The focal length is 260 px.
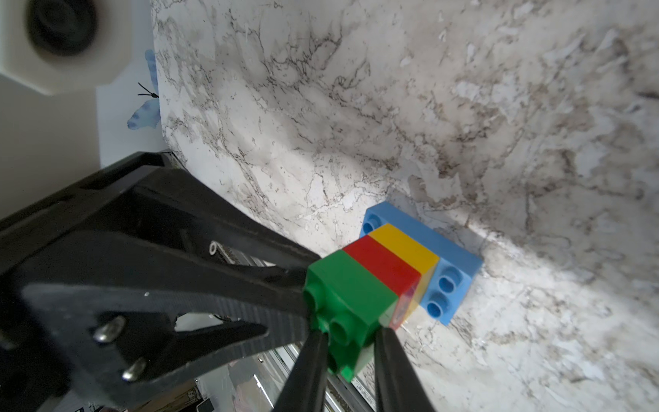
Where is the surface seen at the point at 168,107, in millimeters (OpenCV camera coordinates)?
(-257, -147, 423)

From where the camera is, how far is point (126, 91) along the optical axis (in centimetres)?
47.5

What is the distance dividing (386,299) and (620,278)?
89mm

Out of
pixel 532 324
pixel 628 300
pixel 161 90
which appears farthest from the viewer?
pixel 161 90

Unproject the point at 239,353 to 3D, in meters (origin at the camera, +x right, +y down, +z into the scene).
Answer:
(-0.036, 0.056, 0.108)

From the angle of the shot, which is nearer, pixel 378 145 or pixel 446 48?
pixel 446 48

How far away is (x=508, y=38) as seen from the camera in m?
0.099

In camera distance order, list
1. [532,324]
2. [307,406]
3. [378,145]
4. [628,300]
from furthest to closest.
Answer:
1. [378,145]
2. [532,324]
3. [628,300]
4. [307,406]

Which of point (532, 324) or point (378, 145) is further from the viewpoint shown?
point (378, 145)

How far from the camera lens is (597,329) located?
99mm

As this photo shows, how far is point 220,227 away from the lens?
4.25 inches

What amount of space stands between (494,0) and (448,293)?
4.74 inches

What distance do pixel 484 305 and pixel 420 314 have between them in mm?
41

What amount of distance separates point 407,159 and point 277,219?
154mm

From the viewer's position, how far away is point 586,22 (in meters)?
0.083

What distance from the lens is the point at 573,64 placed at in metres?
0.087

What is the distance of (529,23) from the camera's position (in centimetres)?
9.3

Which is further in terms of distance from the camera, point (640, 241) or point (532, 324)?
point (532, 324)

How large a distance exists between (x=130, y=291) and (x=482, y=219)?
142 mm

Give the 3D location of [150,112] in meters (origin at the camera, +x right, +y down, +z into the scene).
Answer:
(-0.345, -0.169, 0.513)

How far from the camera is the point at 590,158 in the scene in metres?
0.089

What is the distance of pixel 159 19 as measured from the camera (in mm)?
369

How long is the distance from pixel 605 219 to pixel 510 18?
0.082 m
